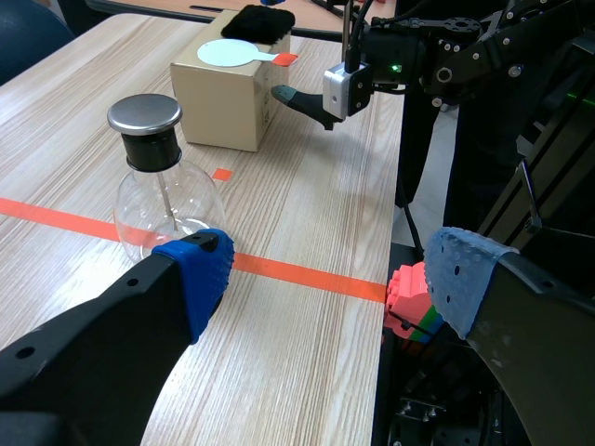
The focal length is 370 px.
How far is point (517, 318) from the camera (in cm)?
8.7
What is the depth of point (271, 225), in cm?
39.0
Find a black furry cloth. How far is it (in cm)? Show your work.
Position in the image: (265, 25)
Edge pixels: (232, 19), (290, 30)
Size in the image = √((290 - 232)² + (30 - 19)²) = 59 px
Real size ≈ 7.4 cm
Distance = focal length × real size / size in the image = 370 × 7.4 / 59 = 46.4 cm
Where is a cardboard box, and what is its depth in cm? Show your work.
Position in the image: (228, 104)
Edge pixels: (186, 48), (263, 134)
Size in the image = √((263 - 186)² + (134 - 48)²) = 115 px
Real size ≈ 13.1 cm
Distance = focal length × real size / size in the image = 370 × 13.1 / 115 = 42.1 cm
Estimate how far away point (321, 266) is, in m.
0.360
